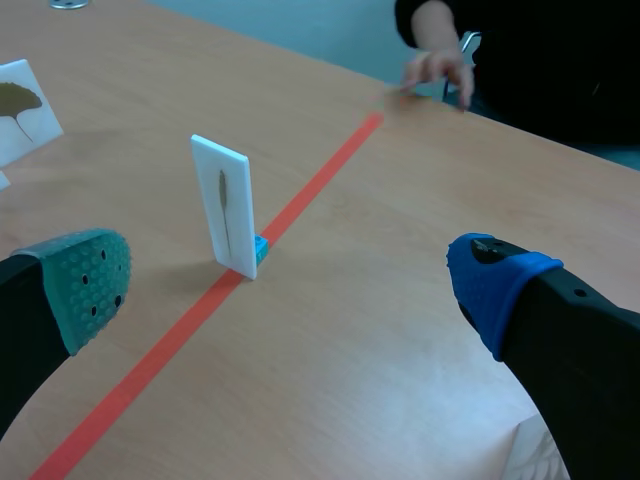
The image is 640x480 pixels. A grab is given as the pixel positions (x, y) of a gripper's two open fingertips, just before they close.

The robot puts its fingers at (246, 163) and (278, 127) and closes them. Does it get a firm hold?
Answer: No

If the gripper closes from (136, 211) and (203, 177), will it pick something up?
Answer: No

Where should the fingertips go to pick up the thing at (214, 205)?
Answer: [[170, 168], [277, 192]]

